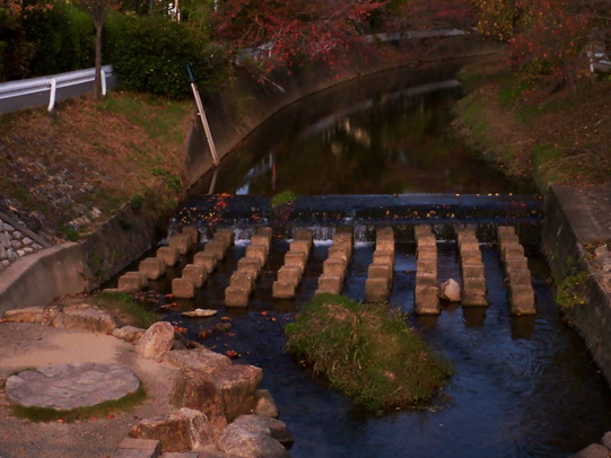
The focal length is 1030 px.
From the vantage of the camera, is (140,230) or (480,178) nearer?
(140,230)

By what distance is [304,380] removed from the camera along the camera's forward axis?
15.7 m

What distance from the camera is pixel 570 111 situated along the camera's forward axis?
32193 millimetres

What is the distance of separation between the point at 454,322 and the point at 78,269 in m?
7.05

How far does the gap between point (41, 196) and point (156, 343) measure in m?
7.02

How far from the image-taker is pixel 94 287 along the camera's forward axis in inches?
784

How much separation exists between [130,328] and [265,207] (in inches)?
390

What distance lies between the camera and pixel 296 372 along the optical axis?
16.0m

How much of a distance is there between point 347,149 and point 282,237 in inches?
502

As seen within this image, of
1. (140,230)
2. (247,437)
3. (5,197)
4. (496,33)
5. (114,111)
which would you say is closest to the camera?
(247,437)

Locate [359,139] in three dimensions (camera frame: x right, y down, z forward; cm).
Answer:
(204, -338, 3855)

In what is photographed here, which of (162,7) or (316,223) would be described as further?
(162,7)

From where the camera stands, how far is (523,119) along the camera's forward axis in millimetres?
35164

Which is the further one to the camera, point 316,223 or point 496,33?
point 496,33

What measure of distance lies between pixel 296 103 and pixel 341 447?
35391mm

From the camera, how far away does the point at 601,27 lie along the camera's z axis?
27901mm

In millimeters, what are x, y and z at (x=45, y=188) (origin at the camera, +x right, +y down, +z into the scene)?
(-5234, -826, 21108)

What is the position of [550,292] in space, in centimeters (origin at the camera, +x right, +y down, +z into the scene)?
(479, 125, 1997)

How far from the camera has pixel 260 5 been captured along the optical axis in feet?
127

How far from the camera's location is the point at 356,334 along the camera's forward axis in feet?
51.4

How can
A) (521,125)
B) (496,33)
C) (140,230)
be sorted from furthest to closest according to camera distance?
(496,33) → (521,125) → (140,230)

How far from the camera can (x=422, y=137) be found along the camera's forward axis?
3889 cm

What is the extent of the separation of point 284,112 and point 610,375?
31004mm
